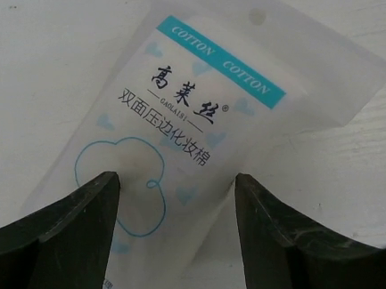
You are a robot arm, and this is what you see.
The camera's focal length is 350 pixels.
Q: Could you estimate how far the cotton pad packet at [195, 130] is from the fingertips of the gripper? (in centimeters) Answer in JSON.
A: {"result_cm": 2.5}
